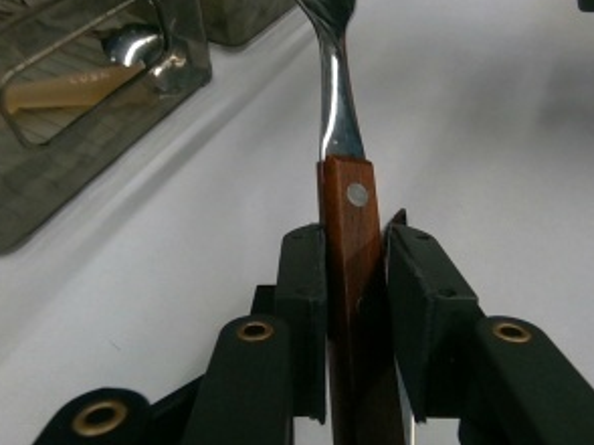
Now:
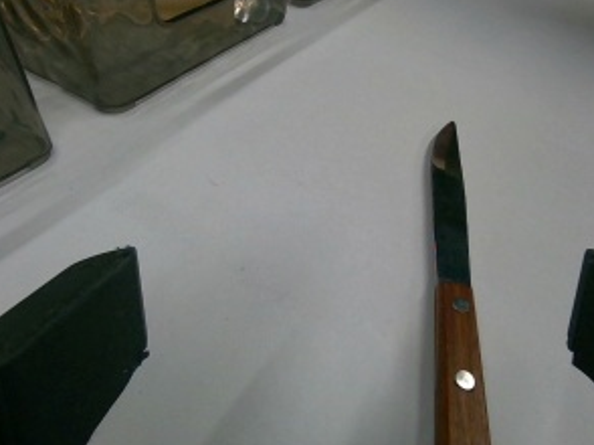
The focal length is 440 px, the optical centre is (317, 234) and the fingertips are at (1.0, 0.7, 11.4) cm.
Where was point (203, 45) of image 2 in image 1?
[107, 142]
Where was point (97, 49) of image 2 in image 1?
out of view
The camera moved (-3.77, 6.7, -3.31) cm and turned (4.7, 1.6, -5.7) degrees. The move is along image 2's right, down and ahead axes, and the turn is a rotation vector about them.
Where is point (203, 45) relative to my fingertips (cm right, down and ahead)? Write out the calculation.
Same point in image 1: (107, 142)
Lens distortion: small
Corrected for the turn = (107, 142) rotated by (-4.7, -1.6, 5.7) degrees = (104, 157)
Parallax in y = 157 - 45 = 112 px
Pixels from centre = 157 - 234 = -77 px
Depth = (focal length × move down - pixels from centre × move ahead) / parallax = (440 × 6.7 - (-77) × (-3.31)) / 112 = (2948 - 254.87) / 112 = 2693.13 / 112 = 24.0 cm
Right of the camera = (x - centre x) × depth / focal length = (203 - 317) × 24.0 / 440 = -6.2 cm
Down from the camera = (y - centre y) × depth / focal length = (45 - 234) × 24.0 / 440 = -10.3 cm
From the fingertips = (right, down, depth) - fingertips = (-6.2, -10.3, 24.0) - (1.0, 0.7, 11.4) = (-7.2, -11.0, 12.6) cm
Between the fingers? no
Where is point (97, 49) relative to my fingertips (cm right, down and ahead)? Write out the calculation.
Same point in image 1: out of view, so can't triangulate
Depth by eye ≈ 18.4 cm
Right of the camera = (x - centre x) × depth / focal length = (97 - 317) × 18.4 / 440 = -9.2 cm
Down from the camera = (y - centre y) × depth / focal length = (49 - 234) × 18.4 / 440 = -7.7 cm
From the fingertips = (right, down, depth) - fingertips = (-9.2, -7.7, 18.4) - (1.0, 0.7, 11.4) = (-10.2, -8.4, 7.0) cm
Between the fingers? no
